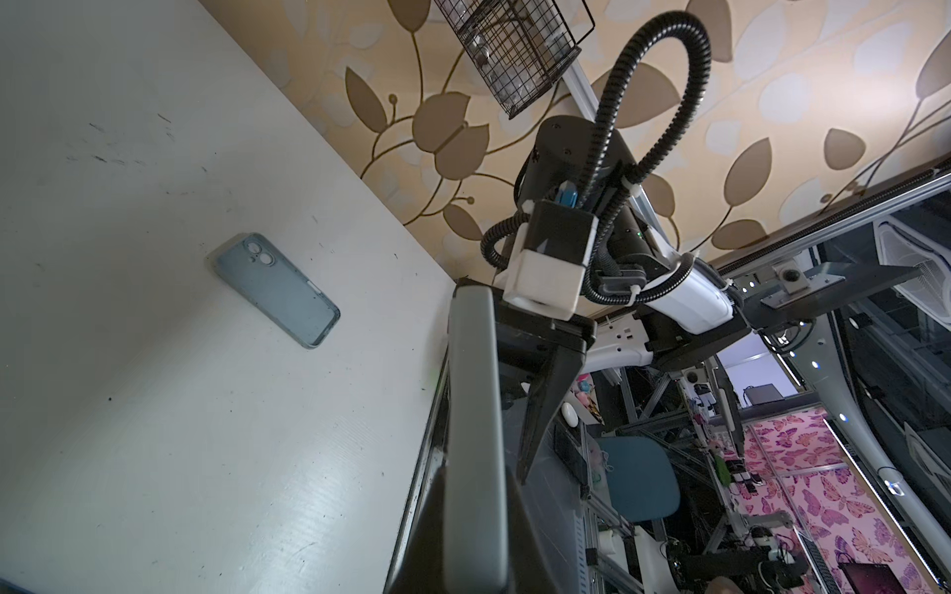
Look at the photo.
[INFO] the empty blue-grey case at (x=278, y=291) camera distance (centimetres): 42.4
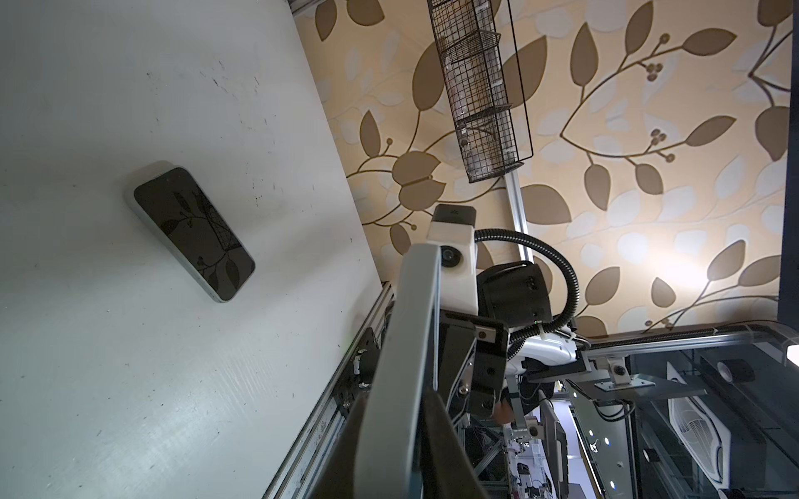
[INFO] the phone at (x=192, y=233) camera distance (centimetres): 31.9
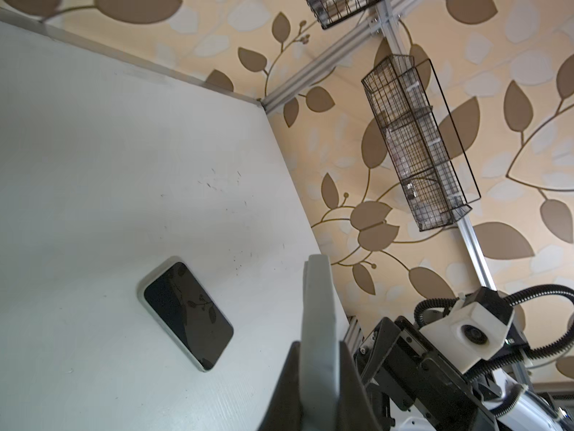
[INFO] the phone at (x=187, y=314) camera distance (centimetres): 34.9
